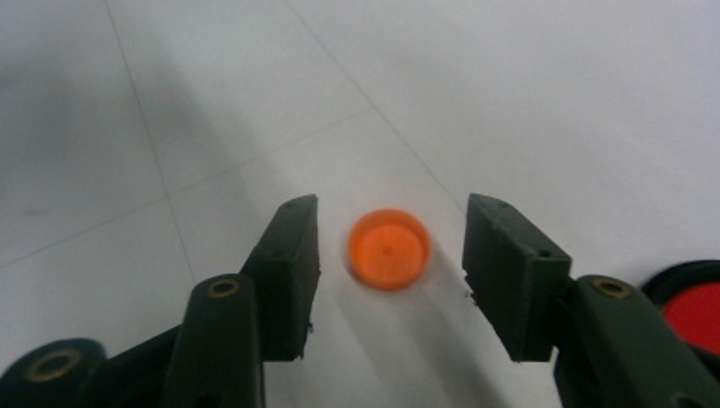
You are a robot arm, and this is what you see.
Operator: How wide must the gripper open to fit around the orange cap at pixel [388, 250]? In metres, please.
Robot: About 0.027 metres.
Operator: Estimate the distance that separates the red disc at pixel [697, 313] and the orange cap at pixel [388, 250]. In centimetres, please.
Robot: That's roughly 8.3 centimetres.
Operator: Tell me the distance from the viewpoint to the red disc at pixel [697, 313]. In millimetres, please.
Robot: Its depth is about 95 millimetres.
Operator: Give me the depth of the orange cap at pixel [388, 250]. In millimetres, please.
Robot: Estimated at 120 millimetres.
